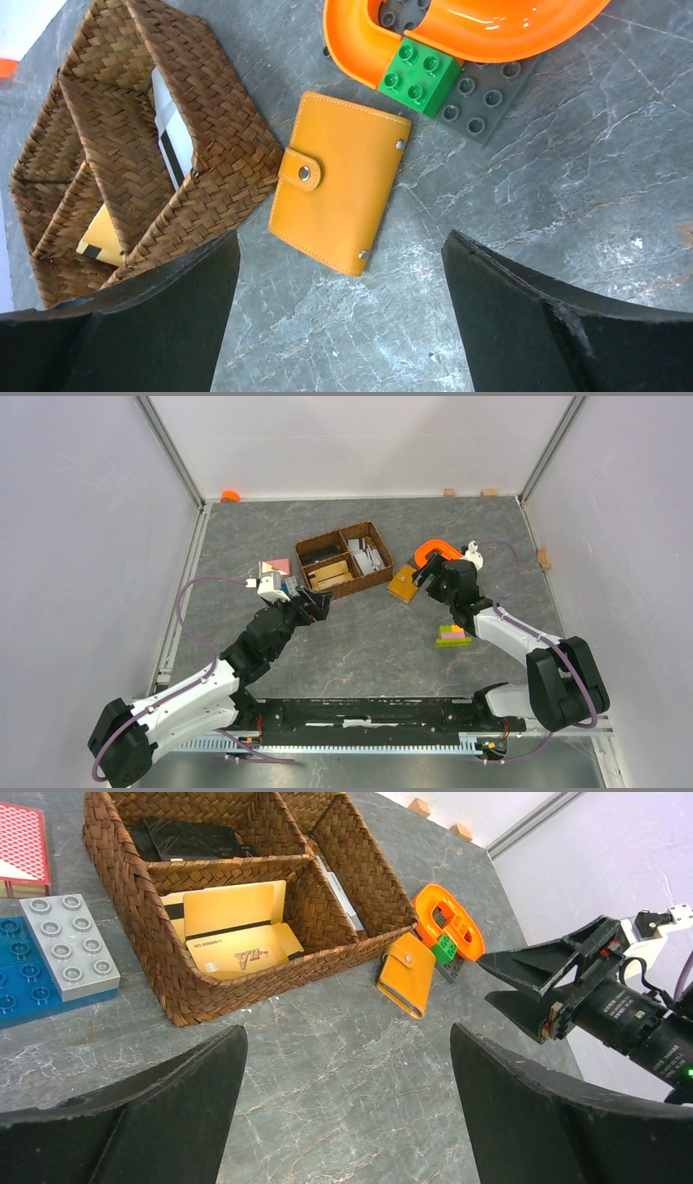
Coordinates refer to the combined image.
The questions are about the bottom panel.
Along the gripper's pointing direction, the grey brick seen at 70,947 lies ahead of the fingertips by 79 mm.
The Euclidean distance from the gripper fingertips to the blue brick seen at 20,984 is 209 mm.
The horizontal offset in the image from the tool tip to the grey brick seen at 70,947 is 173 mm to the left.
